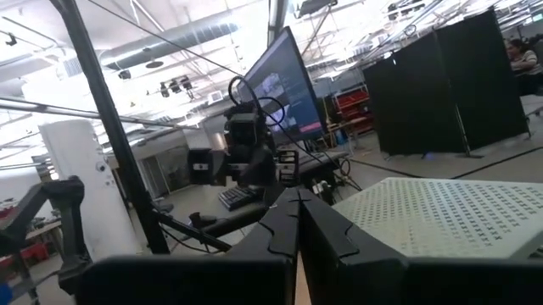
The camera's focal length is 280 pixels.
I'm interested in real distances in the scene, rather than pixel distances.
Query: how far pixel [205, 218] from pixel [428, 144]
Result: Roughly 3.9 m in a straight line.
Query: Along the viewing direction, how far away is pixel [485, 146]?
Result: Around 3.5 m.
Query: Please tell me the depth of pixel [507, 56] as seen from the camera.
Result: Maybe 3.4 m.
